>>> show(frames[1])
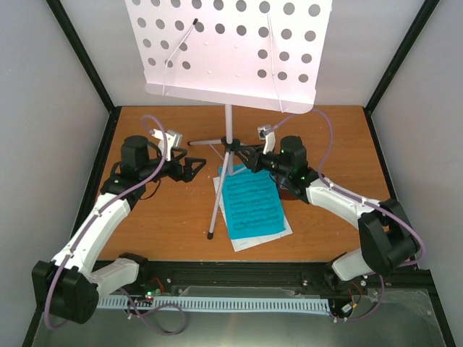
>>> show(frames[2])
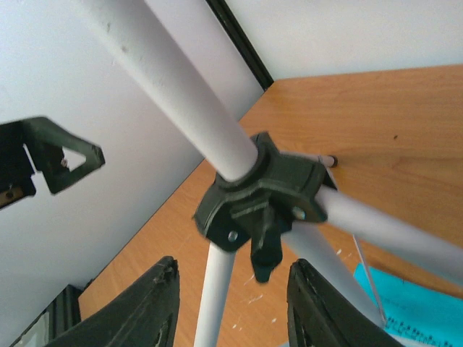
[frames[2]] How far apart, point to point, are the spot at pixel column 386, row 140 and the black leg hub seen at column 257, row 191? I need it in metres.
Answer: 0.360 meters.
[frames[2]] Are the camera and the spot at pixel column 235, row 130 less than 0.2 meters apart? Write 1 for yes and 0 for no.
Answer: 1
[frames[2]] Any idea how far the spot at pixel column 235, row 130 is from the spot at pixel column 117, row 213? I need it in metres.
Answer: 0.640 meters.
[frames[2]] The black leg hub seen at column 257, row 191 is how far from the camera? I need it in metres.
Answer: 0.110 meters.
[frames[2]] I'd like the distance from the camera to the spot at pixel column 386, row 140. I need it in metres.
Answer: 0.398 meters.
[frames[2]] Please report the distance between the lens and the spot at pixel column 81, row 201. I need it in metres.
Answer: 0.629 meters.
